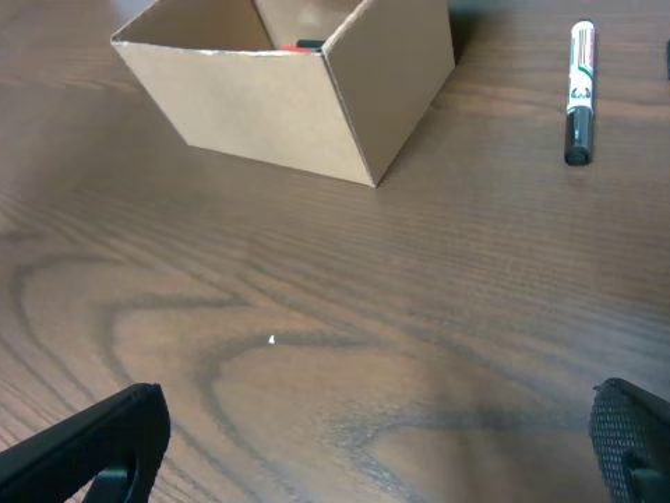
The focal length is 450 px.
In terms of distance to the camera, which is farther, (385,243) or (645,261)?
(385,243)

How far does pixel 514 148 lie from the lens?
0.911 feet

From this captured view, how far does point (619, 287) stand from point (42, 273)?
38.8 centimetres

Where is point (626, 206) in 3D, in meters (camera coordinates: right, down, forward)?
(0.155, -0.024, 0.227)

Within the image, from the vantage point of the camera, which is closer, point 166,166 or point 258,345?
point 258,345

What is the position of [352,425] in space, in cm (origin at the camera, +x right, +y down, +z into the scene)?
(0.9, 8.1, 21.1)

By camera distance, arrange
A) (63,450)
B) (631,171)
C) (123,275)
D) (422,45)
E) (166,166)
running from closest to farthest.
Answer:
(63,450) < (631,171) < (422,45) < (123,275) < (166,166)

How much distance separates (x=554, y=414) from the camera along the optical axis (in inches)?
7.20

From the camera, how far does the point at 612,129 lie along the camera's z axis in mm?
261

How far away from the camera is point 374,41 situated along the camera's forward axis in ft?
0.824

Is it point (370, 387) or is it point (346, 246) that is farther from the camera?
point (346, 246)

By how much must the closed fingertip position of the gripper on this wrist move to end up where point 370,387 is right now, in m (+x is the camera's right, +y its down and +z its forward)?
(0.009, 0.031, 0.124)

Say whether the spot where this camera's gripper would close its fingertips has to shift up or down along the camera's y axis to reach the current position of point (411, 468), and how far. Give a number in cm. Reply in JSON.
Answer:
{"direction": "down", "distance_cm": 5.8}

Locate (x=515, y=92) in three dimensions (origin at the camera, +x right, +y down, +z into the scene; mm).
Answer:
(127, -112, 307)

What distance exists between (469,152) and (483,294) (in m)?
0.106

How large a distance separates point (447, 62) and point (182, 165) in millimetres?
228

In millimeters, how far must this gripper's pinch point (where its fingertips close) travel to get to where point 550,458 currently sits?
122

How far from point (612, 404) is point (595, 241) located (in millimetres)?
164

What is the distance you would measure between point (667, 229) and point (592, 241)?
0.118 ft

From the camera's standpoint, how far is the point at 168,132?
42.6 centimetres

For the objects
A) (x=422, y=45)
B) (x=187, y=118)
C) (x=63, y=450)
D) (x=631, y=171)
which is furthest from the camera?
(x=187, y=118)

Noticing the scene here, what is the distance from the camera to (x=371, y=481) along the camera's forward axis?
0.636 ft

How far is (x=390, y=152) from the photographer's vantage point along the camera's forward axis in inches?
11.75

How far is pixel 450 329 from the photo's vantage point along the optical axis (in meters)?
0.222

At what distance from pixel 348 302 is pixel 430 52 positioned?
0.603 ft

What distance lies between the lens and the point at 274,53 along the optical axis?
0.240 meters

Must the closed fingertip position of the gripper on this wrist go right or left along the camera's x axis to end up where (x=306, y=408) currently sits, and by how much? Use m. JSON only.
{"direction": "left", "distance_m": 0.022}
